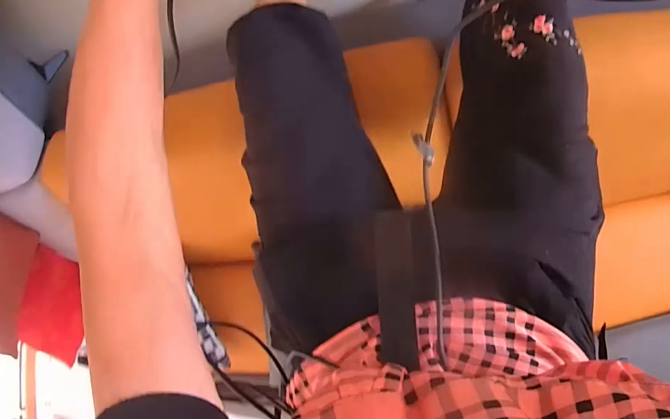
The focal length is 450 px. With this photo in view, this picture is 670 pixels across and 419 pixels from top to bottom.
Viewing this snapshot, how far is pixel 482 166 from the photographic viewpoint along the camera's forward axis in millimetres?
447

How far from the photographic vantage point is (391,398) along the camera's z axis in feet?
0.71

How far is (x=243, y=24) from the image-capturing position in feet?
1.86

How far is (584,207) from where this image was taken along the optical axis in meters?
0.42

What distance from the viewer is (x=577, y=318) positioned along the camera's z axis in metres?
0.39

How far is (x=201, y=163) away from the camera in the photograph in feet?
3.92
